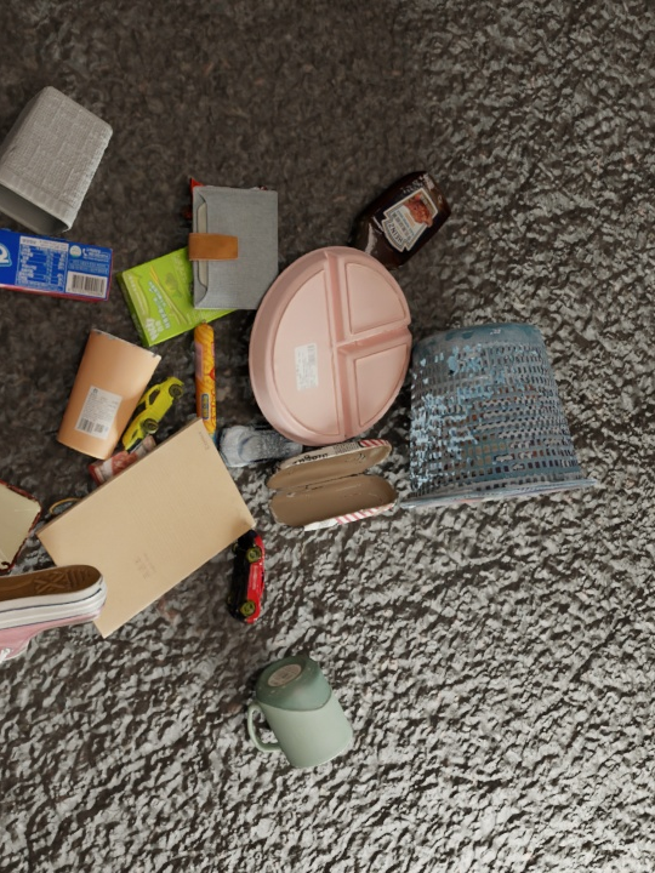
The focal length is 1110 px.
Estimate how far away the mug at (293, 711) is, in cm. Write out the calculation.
Edges: (270, 663), (319, 765)
True span ≈ 13.1 cm
Span in the image = √((319 - 270)² + (765 - 663)²) = 113 px
Distance from the camera = focal length × true span / span in the image = 1110 × 13.1 / 113 = 128.7 cm
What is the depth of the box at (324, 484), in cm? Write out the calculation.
Edges: (270, 511), (392, 484)
True span ≈ 14.3 cm
Span in the image = √((392 - 270)² + (511 - 484)²) = 125 px
Distance from the camera = focal length × true span / span in the image = 1110 × 14.3 / 125 = 127.0 cm
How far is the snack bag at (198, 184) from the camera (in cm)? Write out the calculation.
Edges: (187, 180), (267, 189)
True span ≈ 8.9 cm
Span in the image = √((267 - 187)² + (189 - 180)²) = 81 px
Distance from the camera = focal length × true span / span in the image = 1110 × 8.9 / 81 = 122.0 cm
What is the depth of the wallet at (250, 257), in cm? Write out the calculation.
Edges: (232, 187), (232, 309)
True span ≈ 13.1 cm
Span in the image = 309 - 187 = 122 px
Distance from the camera = focal length × true span / span in the image = 1110 × 13.1 / 122 = 119.2 cm
